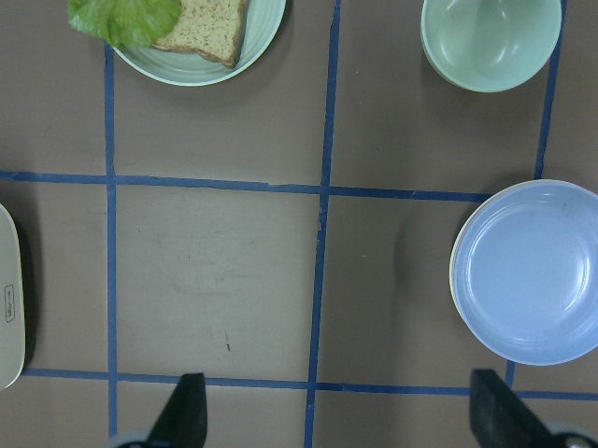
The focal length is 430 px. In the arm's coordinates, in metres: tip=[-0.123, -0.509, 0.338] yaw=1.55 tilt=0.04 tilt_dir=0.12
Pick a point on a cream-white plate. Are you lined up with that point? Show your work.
Cream-white plate: at (175, 69)
Where the gripper would land: (310, 231)
Gap right in the image ≈ -0.146 m
Gap up in the image ≈ 0.181 m
Image right, in the arm's axes = (cos(yaw), sin(yaw)) = (cos(1.55), sin(1.55)) = (0.021, 1.000)
Image up, in the arm's axes = (-sin(yaw), cos(yaw)) = (-1.000, 0.021)
Move = gap right * image right + gap up * image up = -0.146 * (0.021, 1.000) + 0.181 * (-1.000, 0.021) = (-0.184, -0.142) m
Goal = tip + move = (-0.123, -0.509) + (-0.184, -0.142) = (-0.307, -0.651) m
Length of the move = sqrt((-0.184)^2 + (-0.142)^2) = 0.232 m
Lined up (within 0.02 m)? 0.232 >= 0.02, so no
